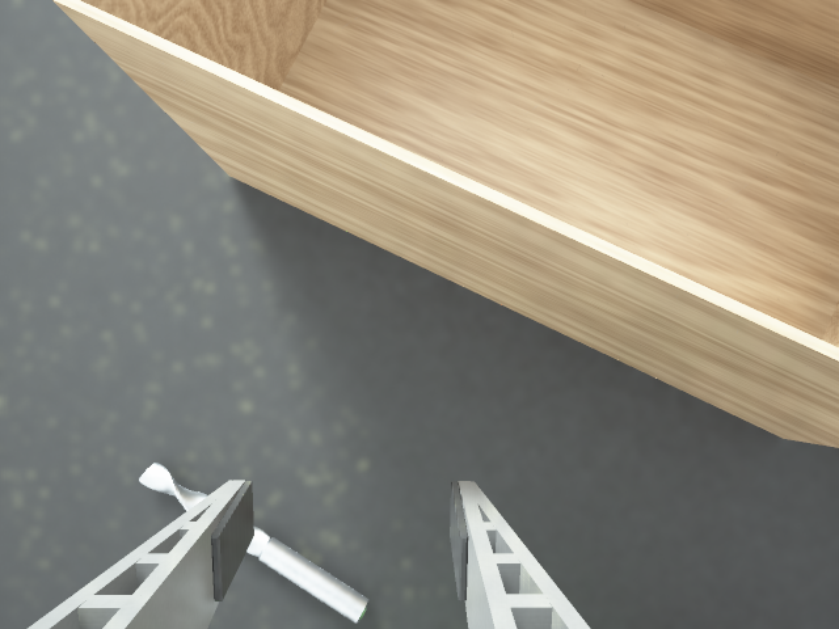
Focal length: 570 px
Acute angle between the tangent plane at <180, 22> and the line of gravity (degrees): 0
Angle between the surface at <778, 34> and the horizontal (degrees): 90
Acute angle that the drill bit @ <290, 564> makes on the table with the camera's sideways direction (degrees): 31
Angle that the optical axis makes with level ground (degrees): 83
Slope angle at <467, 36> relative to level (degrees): 0
